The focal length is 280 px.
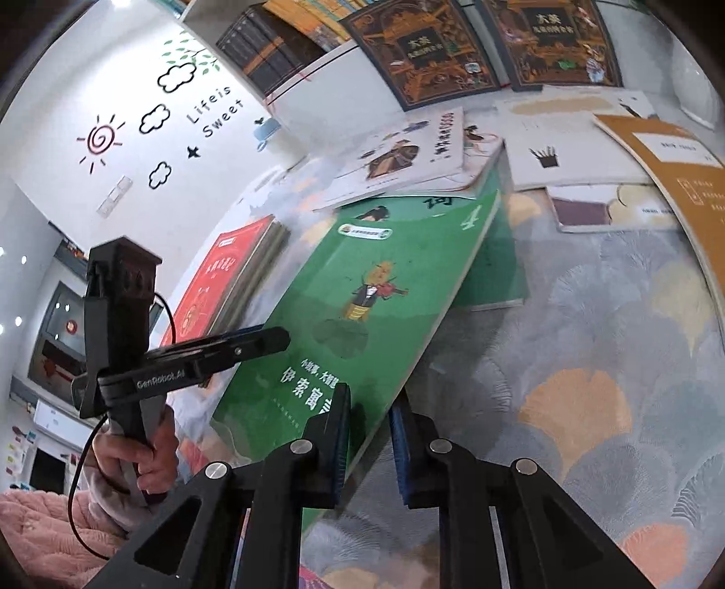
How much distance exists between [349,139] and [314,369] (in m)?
0.501

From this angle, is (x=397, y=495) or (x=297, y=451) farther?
(x=397, y=495)

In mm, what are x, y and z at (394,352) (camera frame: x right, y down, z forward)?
(14, 15, 133)

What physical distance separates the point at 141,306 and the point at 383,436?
0.202 m

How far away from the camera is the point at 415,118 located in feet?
1.239

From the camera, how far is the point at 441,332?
15.4 cm

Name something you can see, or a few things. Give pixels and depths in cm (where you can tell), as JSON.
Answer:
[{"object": "rug", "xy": [589, 362], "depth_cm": 10.0}, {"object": "shelf", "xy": [332, 74]}]

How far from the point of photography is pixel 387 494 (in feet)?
0.403

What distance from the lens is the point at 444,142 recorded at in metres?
0.243

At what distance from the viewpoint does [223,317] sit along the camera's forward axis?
0.925 ft

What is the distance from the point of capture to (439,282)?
5.40 inches

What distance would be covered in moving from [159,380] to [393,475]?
0.452ft

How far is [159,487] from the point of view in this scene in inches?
6.08

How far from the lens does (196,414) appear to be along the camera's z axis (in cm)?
25.2

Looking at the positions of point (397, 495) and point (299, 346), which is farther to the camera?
point (299, 346)

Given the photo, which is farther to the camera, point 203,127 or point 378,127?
point 203,127

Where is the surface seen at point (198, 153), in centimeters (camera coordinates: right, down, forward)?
(-103.5, -103.1, 126.6)

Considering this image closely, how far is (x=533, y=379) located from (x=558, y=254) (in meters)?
0.078
